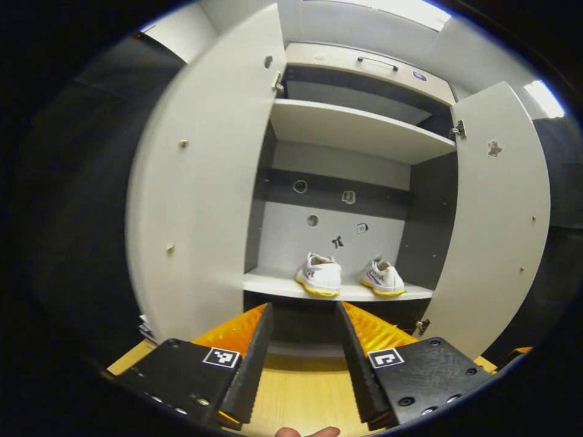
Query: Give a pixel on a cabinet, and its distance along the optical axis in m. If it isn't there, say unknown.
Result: (349,130), 0.425 m
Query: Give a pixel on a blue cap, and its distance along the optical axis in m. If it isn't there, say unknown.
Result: unknown
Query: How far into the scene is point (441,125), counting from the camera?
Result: 0.359 m
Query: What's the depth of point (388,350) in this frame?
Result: 0.058 m
